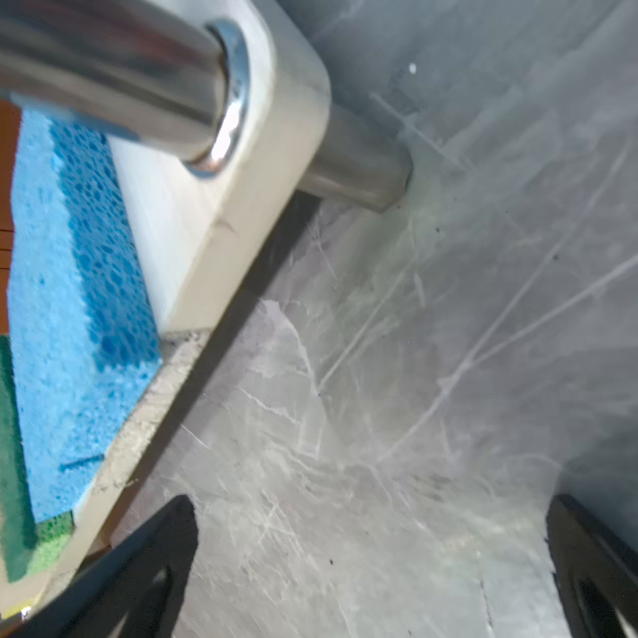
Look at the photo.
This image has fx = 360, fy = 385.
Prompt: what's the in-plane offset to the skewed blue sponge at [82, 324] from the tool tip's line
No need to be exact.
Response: 0.08 m to the left / 0.04 m up

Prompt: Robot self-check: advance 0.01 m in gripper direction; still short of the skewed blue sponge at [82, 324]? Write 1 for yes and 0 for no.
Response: 1

